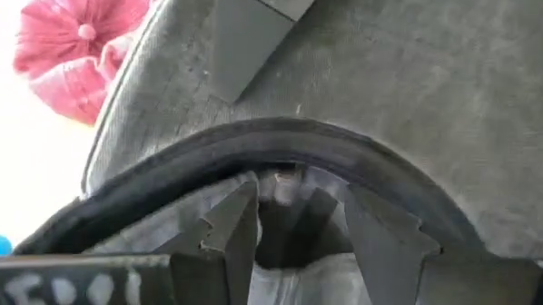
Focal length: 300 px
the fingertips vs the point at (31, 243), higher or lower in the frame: higher
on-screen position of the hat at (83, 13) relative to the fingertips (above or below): above
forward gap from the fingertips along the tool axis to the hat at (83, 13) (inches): 9
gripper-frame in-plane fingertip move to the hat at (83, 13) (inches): left: 8, up: 3
